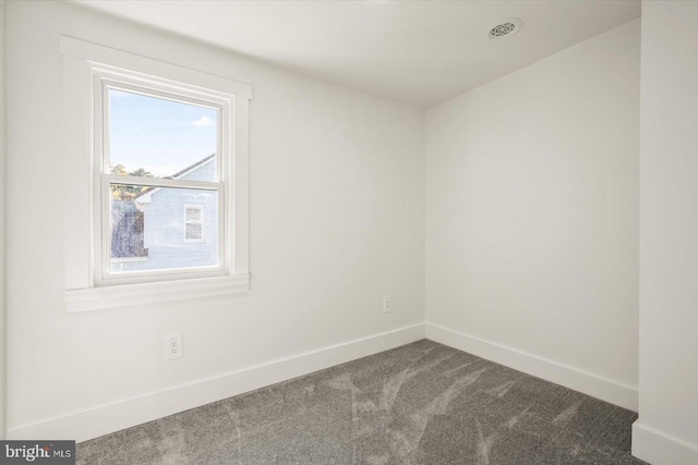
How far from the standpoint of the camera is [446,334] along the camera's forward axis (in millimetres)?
3225

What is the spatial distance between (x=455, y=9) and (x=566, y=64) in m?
1.01

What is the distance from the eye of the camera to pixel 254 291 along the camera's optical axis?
2438 millimetres

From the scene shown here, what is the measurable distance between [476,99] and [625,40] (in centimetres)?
105

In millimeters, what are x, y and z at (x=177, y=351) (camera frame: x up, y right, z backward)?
(-735, -1062, -2129)

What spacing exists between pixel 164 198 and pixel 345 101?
5.26 ft

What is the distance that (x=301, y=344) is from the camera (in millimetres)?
2654

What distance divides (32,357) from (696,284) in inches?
124

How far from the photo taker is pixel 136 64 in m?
1.98

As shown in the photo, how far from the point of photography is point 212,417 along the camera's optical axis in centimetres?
204

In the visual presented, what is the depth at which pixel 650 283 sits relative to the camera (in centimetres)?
164

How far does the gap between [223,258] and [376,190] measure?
56.8 inches

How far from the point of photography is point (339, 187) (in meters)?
2.86

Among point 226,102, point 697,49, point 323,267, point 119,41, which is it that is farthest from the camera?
point 323,267

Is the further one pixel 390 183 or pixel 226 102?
pixel 390 183

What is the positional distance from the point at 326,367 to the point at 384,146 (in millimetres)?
1967

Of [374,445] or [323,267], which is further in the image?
[323,267]

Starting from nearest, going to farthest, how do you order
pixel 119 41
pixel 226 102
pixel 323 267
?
pixel 119 41 → pixel 226 102 → pixel 323 267

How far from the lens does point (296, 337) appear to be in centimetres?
262

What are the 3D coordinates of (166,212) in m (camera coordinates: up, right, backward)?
(0.12, -1.15, -2.16)

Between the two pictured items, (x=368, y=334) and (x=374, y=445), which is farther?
(x=368, y=334)

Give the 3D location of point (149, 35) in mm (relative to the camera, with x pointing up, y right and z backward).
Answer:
(1166, -1175, -2033)

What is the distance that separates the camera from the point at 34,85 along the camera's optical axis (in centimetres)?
173
